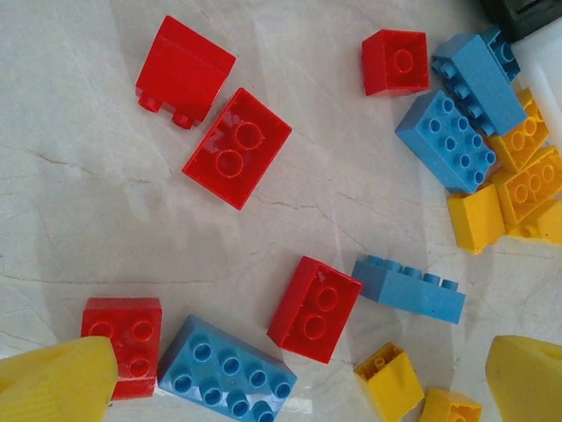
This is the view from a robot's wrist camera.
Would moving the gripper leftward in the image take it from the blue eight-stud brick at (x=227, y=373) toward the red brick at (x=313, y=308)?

No.

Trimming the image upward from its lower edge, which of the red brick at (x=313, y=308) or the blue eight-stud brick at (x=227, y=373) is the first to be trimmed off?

The blue eight-stud brick.

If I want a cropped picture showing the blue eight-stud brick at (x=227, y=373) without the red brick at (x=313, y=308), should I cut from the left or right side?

Right.

